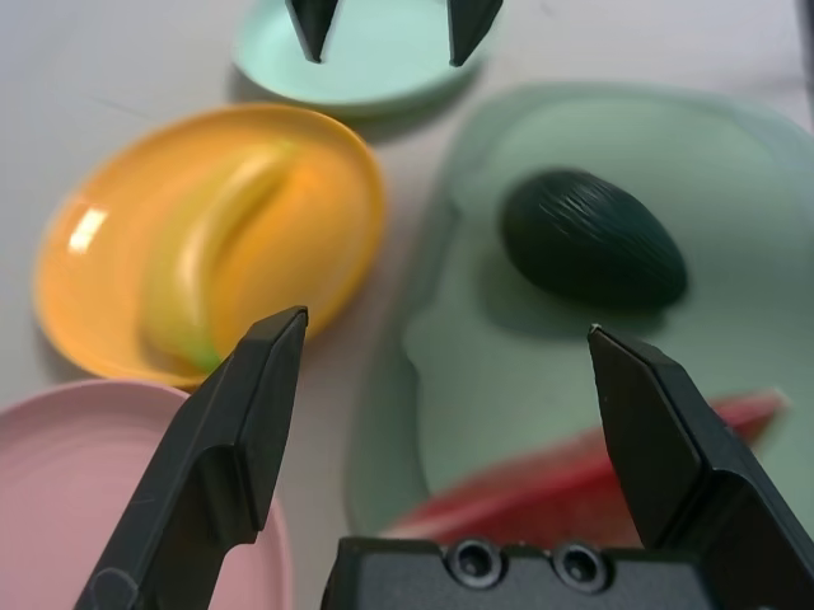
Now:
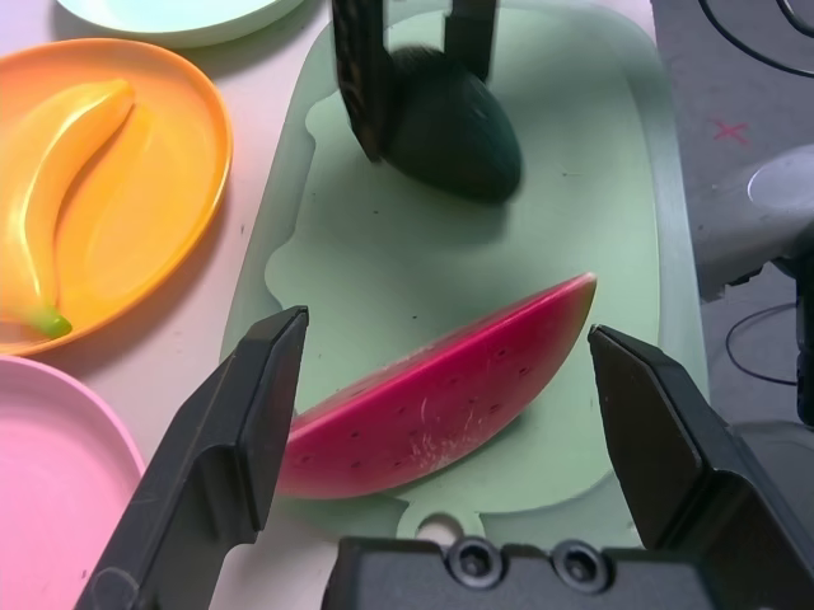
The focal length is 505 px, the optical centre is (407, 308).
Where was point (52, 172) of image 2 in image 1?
[220, 221]
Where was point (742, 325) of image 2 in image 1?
out of view
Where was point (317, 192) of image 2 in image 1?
[460, 262]
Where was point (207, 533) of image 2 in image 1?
on the gripper
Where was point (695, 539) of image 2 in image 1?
on the gripper
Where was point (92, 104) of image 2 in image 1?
[260, 163]
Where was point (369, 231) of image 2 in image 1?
[511, 308]
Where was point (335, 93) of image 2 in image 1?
[483, 167]
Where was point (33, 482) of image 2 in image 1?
hidden
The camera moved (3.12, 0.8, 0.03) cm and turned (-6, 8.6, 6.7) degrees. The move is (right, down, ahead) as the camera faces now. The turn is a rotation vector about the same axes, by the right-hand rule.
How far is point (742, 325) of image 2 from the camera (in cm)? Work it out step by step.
In image 1: out of view, so can't triangulate
Estimated depth ≈ 97.2 cm
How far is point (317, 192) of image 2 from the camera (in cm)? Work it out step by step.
In image 1: (460, 262)
Lens distortion: small
With the camera's turn undone = (460, 262) rotated by (6, -8.6, -6.7) degrees = (375, 207)
Shift in x = 375 - 317 = 58 px
Pixels from centre = 375 - 407 = -32 px
Depth = (focal length * move right - pixels from centre * move ahead) / shift = (505 * 3.12 - (-32) * 0.03) / 58 = (1575.6 - (-0.96)) / 58 = 1576.56 / 58 = 27.2 cm
